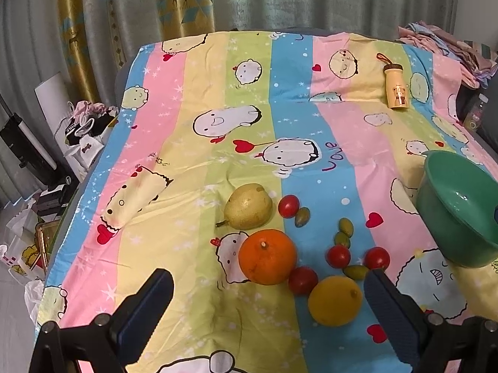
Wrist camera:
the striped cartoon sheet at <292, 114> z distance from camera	0.522 meters
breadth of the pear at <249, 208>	0.058 meters
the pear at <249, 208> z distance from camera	0.282 meters
